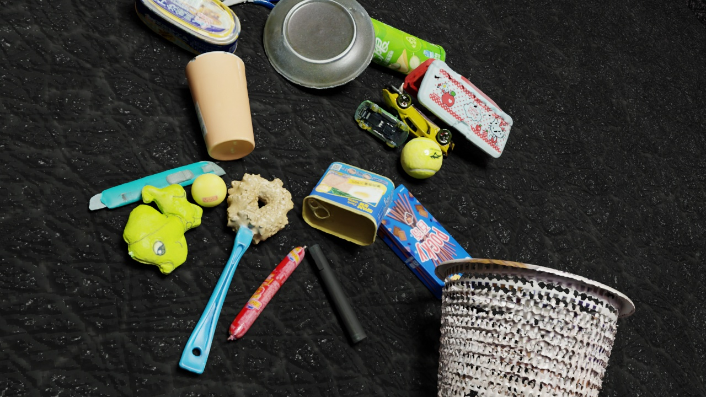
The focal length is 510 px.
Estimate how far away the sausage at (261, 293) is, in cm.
58.7
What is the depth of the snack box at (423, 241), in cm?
73.0
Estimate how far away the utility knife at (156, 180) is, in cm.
59.1
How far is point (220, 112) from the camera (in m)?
0.614
